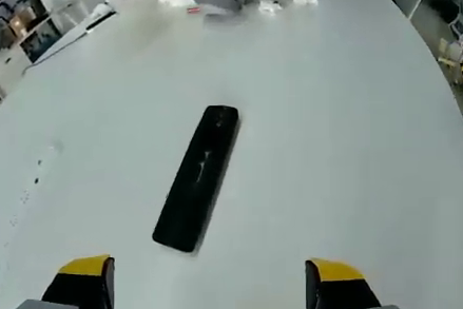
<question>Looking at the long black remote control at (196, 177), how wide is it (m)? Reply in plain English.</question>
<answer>Measured across, the long black remote control at (196, 177) comes to 0.041 m.</answer>
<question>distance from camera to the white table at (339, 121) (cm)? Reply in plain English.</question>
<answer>Measured from the camera, the white table at (339, 121) is 21.2 cm away.</answer>
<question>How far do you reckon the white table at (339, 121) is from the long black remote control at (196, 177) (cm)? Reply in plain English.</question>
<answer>Between the white table at (339, 121) and the long black remote control at (196, 177), the distance is 16.1 cm.</answer>
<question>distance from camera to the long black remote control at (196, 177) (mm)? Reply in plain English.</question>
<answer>From the viewpoint of this photo, the long black remote control at (196, 177) is 198 mm away.</answer>
